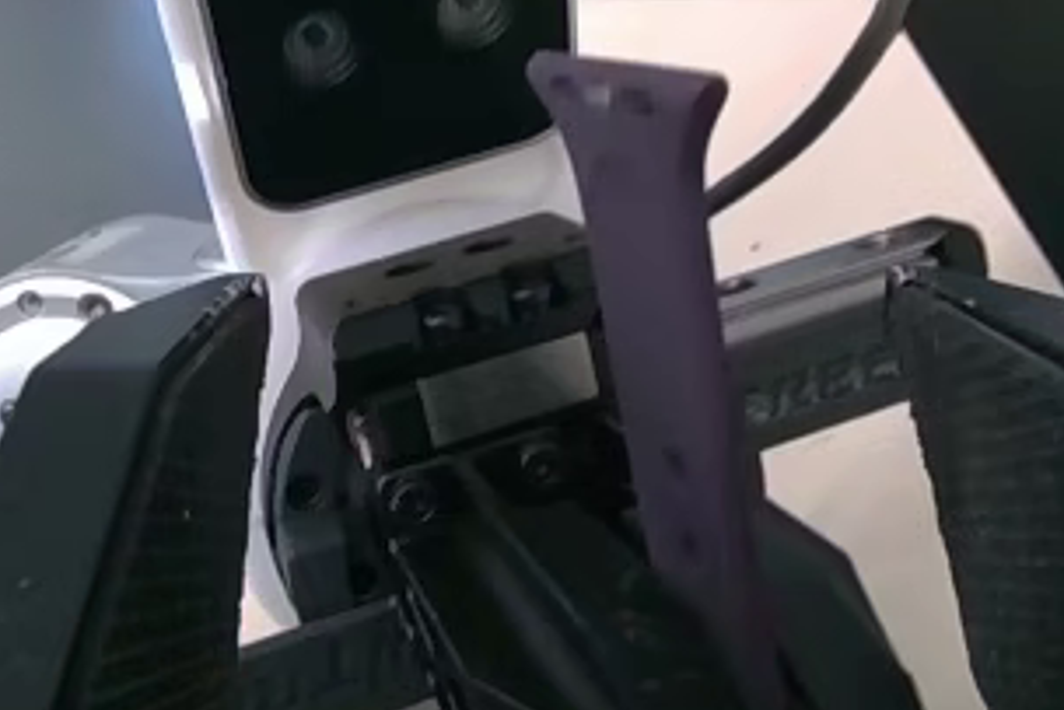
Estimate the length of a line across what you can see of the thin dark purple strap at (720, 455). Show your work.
True span ~ 4.2 cm
Opposite edges: (623, 65), (783, 703)
Span in the image = sqrt((783 - 623)**2 + (703 - 65)**2) = 658 px
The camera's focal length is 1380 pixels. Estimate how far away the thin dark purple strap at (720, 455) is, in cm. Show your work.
Depth = focal length * true span / span in the image = 1380 * 4.2 / 658 = 8.8 cm
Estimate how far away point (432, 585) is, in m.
0.123
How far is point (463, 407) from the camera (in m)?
0.147
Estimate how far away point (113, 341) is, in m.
0.082
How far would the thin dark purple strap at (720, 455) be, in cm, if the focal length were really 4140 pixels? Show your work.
Depth = focal length * true span / span in the image = 4140 * 4.2 / 658 = 26.4 cm
